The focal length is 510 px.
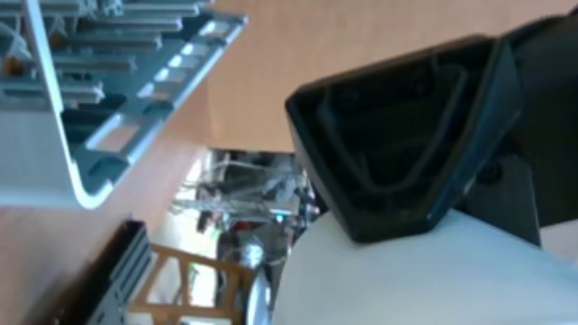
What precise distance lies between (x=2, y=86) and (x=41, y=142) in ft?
0.113

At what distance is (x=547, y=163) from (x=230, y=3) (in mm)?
681

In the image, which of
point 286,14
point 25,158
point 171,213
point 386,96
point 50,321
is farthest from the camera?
point 286,14

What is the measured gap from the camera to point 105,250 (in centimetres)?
52.9

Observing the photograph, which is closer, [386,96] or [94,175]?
[386,96]

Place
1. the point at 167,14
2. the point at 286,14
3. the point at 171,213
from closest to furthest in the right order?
1. the point at 167,14
2. the point at 171,213
3. the point at 286,14

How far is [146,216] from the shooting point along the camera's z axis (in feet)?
2.080

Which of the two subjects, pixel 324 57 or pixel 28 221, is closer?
pixel 28 221

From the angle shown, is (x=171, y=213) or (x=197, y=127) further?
(x=197, y=127)

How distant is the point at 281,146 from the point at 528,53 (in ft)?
2.294

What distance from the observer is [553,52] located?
8.15 inches

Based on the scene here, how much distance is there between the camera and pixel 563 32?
0.212 meters

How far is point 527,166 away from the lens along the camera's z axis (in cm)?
15.6

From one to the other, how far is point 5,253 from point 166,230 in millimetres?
350

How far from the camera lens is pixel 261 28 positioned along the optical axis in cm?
81.4

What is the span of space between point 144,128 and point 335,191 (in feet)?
0.996

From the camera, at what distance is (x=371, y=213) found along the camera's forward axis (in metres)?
0.102

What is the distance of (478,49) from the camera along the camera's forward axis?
0.462 ft

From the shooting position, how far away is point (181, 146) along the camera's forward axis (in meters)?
0.762

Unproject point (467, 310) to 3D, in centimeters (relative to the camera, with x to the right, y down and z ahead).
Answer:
(2.3, 1.9, 6.6)

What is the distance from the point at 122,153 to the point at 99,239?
195 mm

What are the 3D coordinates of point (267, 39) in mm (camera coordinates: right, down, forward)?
(-36, -192, 821)

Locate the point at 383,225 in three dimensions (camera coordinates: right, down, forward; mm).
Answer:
(18, 12, 97)
